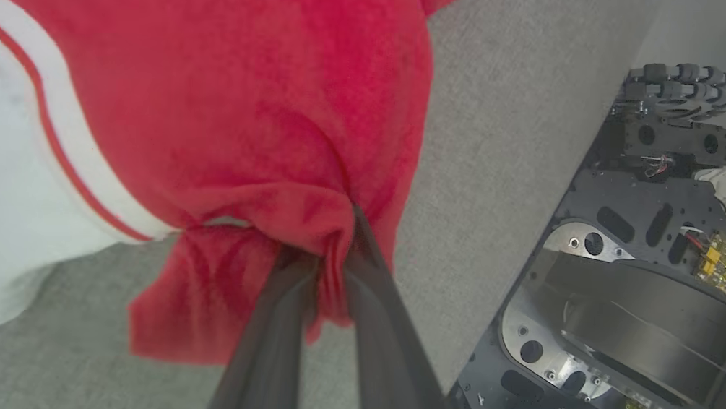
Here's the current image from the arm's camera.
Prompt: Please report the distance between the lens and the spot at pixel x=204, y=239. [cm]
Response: 11.0

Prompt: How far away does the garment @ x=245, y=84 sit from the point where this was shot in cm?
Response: 11.9

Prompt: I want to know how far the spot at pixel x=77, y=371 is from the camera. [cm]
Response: 12.4

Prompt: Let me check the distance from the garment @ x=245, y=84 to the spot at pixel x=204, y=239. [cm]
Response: 5.5

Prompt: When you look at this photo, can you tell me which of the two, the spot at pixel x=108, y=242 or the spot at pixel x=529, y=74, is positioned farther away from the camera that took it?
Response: spot at pixel x=529, y=74

